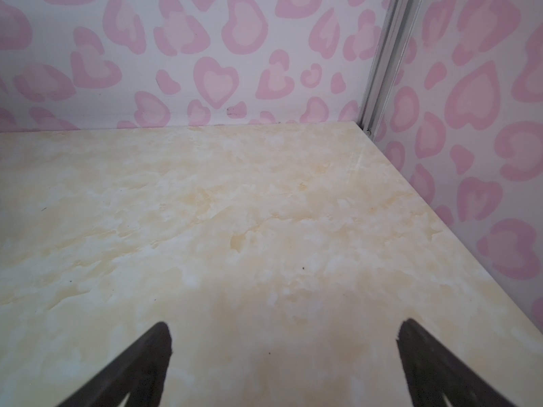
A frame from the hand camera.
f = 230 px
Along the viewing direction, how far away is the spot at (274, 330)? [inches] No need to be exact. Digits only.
7
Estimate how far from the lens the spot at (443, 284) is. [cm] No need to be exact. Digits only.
20
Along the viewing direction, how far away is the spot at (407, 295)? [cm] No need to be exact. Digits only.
20
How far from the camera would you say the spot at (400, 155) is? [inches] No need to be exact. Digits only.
16
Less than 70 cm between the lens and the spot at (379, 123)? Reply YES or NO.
YES
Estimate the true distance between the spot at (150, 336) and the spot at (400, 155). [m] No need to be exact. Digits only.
0.44
